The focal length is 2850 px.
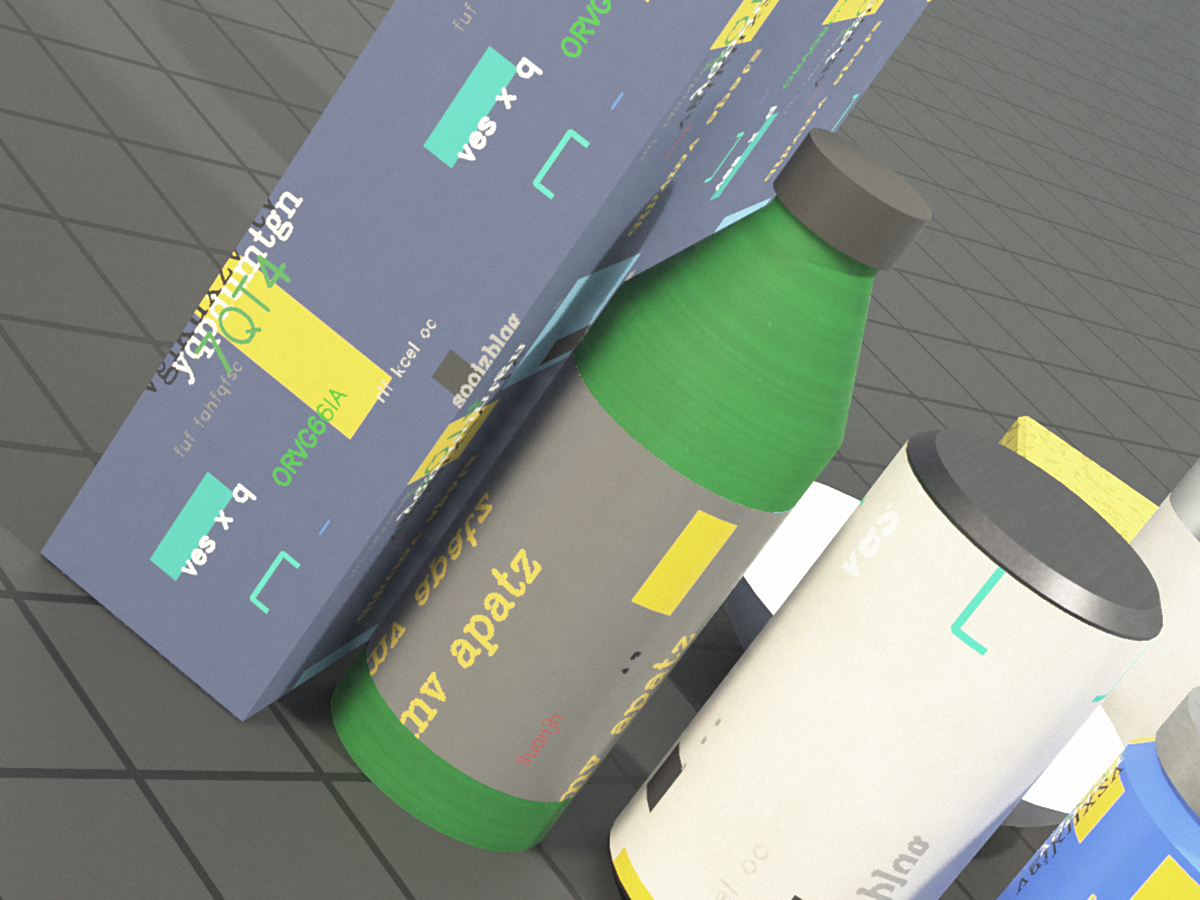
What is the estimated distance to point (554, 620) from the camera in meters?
0.581

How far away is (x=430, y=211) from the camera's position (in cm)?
55.3

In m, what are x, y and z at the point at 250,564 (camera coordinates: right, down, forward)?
(-0.071, 0.023, 0.581)

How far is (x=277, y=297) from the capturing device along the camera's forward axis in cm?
56.7

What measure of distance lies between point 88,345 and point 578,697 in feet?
0.574

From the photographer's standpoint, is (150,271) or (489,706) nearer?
(489,706)

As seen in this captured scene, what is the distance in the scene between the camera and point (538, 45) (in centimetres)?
54.0

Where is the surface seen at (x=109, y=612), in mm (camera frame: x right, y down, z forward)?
(-102, 34, 595)

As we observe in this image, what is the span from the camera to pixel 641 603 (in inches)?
22.81

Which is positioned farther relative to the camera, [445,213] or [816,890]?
[816,890]

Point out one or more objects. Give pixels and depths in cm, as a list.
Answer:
- can (898,691): 58.0 cm

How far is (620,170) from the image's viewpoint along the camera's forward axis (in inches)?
21.23

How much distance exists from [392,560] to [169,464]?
0.180 feet

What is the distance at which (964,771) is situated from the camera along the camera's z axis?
23.05 inches

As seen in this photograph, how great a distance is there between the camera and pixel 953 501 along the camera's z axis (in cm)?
57.6

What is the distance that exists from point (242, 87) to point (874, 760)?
0.405 m

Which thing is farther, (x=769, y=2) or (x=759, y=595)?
(x=759, y=595)

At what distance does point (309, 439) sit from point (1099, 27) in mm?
1639
